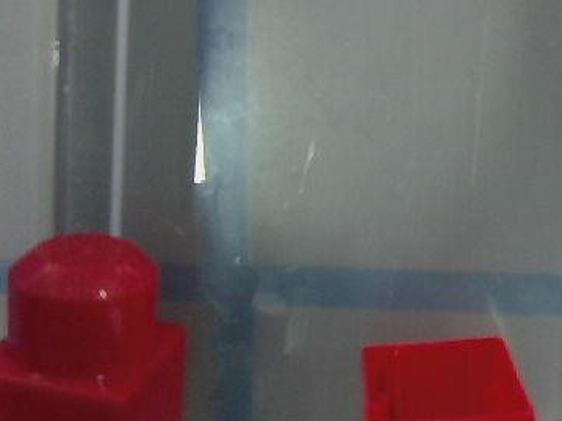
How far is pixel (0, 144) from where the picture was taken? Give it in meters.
0.160 m

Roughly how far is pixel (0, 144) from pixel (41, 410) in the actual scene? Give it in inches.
2.3 in

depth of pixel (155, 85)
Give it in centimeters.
15.4 cm

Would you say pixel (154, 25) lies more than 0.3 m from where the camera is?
no

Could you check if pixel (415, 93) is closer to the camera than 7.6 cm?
no

